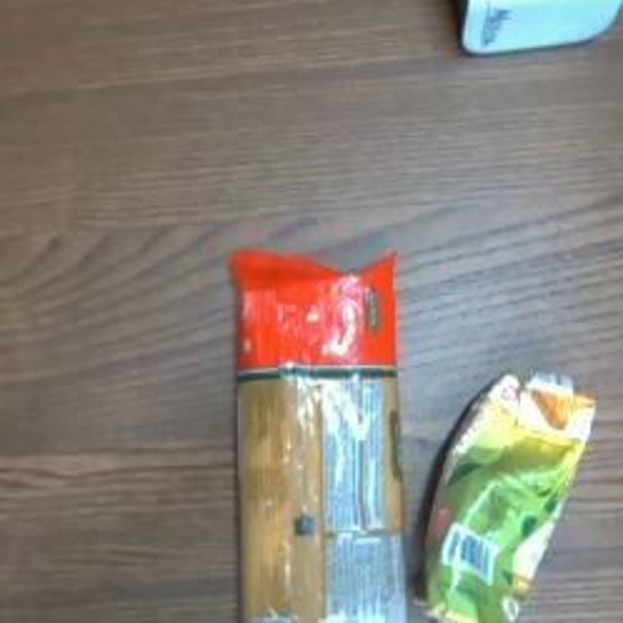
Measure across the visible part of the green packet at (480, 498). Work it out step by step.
True span ≈ 5.9 cm
Endpoints: (439, 483), (554, 527)
Span in pixels = √((554 - 439)² + (527 - 483)²) = 123 px
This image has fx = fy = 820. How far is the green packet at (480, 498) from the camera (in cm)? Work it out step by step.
Distance from the camera = focal length × true span / span in pixels = 820 × 5.9 / 123 = 39.3 cm
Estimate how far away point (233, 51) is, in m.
0.49
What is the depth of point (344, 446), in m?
0.41
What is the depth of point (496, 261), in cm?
46.1
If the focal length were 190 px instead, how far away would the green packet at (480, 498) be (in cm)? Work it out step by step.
Distance from the camera = focal length × true span / span in pixels = 190 × 5.9 / 123 = 9.1 cm
